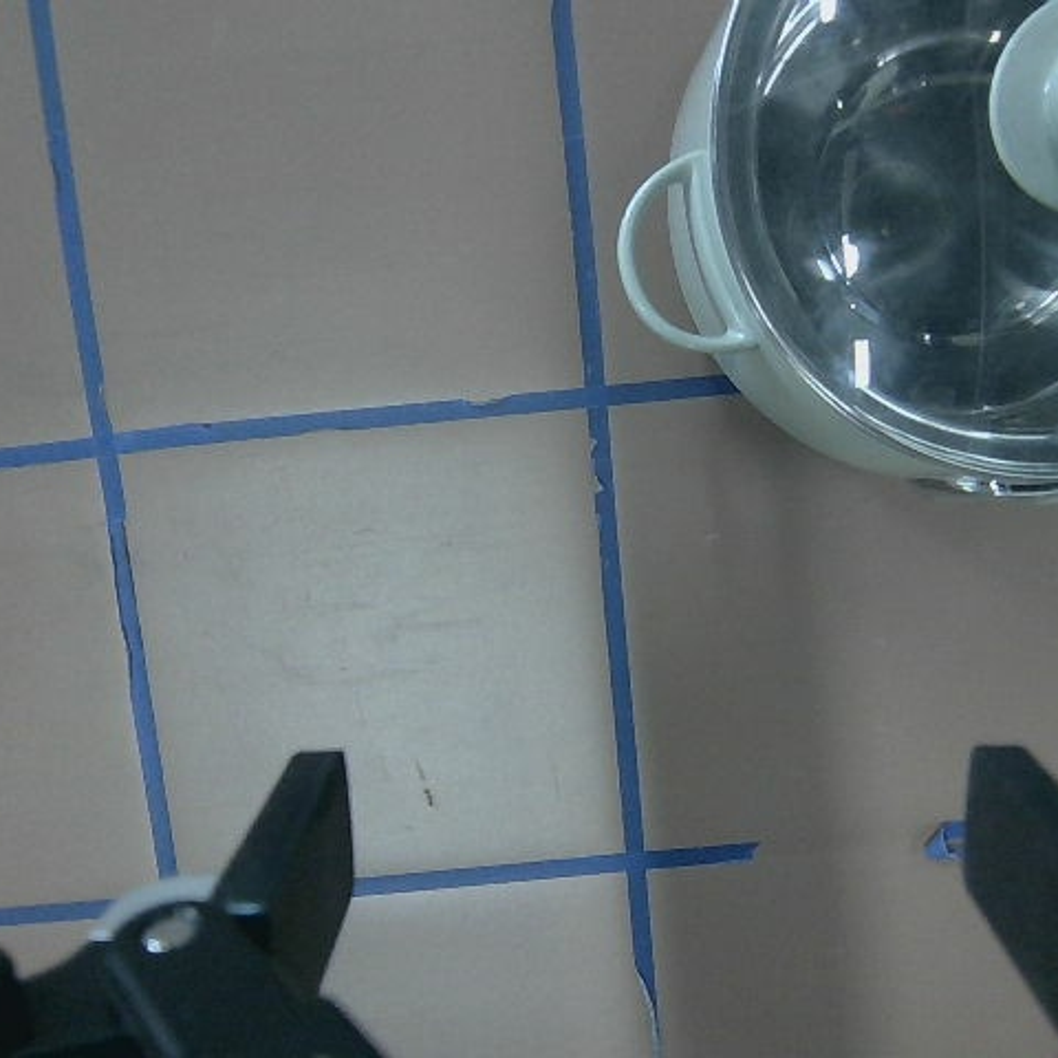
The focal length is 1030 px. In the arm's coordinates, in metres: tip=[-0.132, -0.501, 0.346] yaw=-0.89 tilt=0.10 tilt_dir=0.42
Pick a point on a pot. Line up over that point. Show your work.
Pot: at (968, 230)
Going straight down, the gripper lands at: (604, 530)
Error right in the picture ≈ 0.143 m
Error up in the picture ≈ 0.126 m
Picture right, in the arm's axes = (cos(yaw), sin(yaw)) = (cos(-0.89), sin(-0.89)) = (0.629, -0.777)
Picture up, in the arm's axes = (-sin(yaw), cos(yaw)) = (0.777, 0.629)
Move = error right * picture right + error up * picture up = 0.143 * (0.629, -0.777) + 0.126 * (0.777, 0.629) = (0.188, -0.032) m
New position = tip + move = (-0.132, -0.501) + (0.188, -0.032) = (0.056, -0.533) m
Distance to move = sqrt(0.188^2 + (-0.032)^2) = 0.191 m
Lined up before the move (within 0.02 m)? 0.191 >= 0.02, so no
